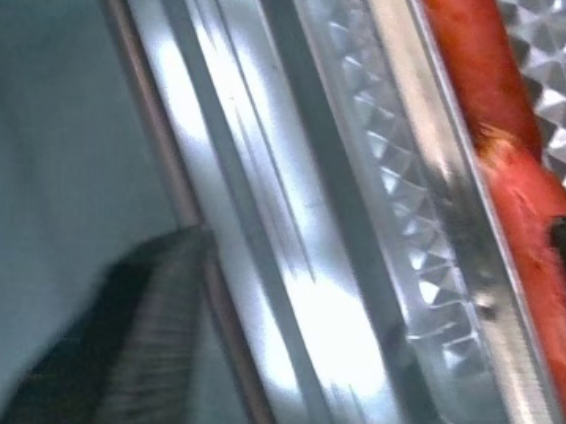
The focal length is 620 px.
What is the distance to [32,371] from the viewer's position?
0.218 feet

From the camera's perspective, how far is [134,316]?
70mm

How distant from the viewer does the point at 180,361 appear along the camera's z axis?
0.264 feet

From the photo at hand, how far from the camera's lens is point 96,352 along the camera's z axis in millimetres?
67

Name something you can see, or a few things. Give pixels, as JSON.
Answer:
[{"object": "sausage tray", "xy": [525, 98]}]

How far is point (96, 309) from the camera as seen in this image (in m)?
0.07

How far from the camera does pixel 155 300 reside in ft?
0.24
